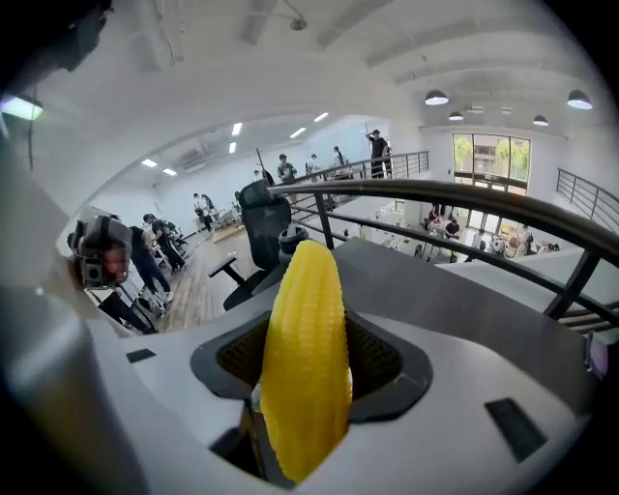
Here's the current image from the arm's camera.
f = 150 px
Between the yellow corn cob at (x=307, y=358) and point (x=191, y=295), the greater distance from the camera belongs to point (x=191, y=295).
